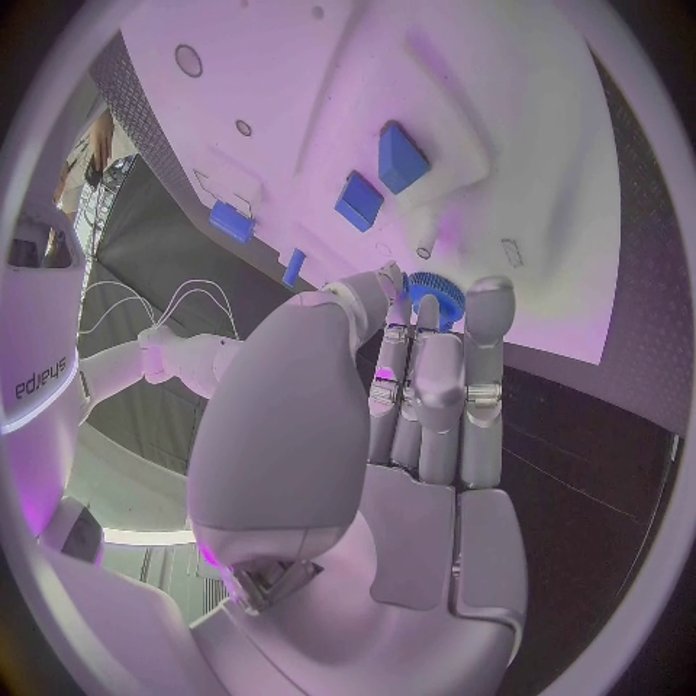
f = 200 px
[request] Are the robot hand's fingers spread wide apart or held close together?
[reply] The fingers are held close together, side by side.
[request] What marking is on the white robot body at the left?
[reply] It has the word "sharpa" in dark letters, which appears upside down in this view.
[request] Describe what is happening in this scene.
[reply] A grey robot hand is reaching towards a pale surface and has its fingertips at a round blue piece with a ridged edge. Other blue pieces sit on or near the surface, and part of a white robot body and another arm can be seen on the left. The view is round and tinted purple.
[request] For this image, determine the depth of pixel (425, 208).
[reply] around 10.1 cm
